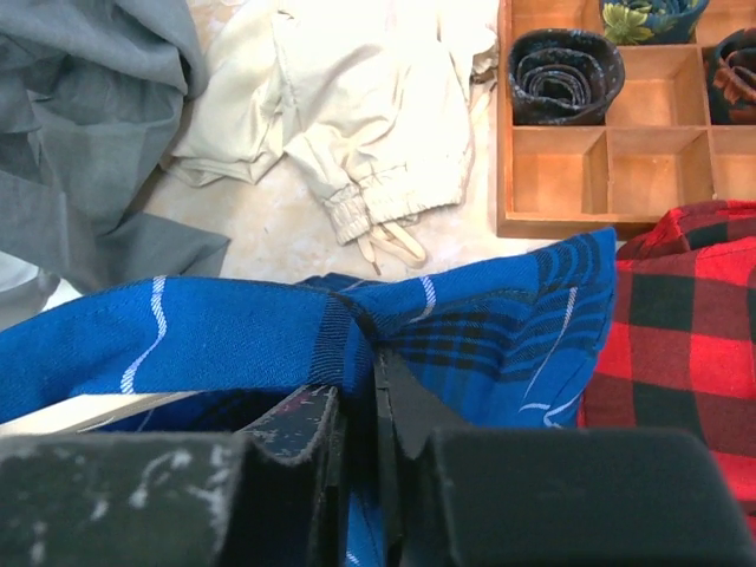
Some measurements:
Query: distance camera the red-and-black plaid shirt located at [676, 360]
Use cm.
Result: 29.6 centimetres
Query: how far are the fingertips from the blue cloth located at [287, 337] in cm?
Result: 3.8 centimetres
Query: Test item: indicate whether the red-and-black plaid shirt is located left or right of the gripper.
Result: right
